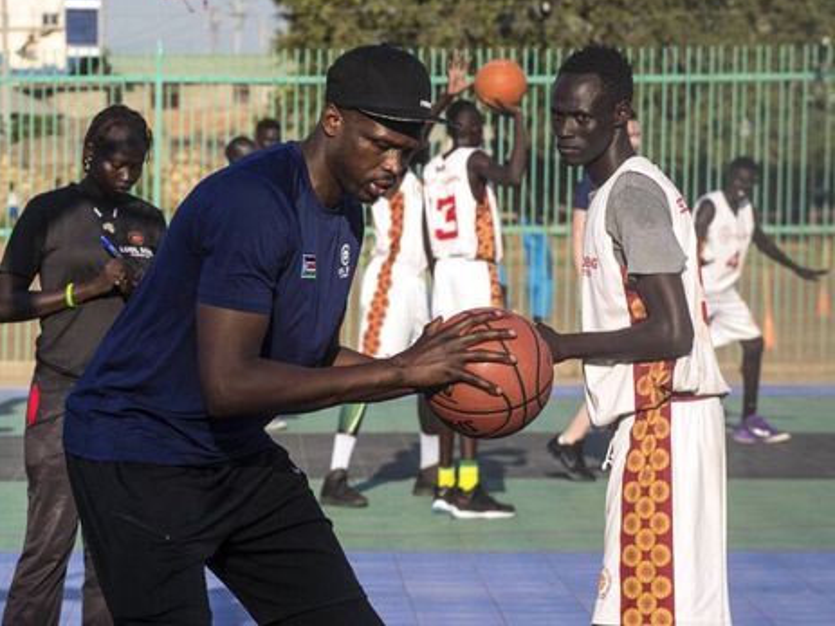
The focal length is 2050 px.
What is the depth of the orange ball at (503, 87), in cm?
1184.8
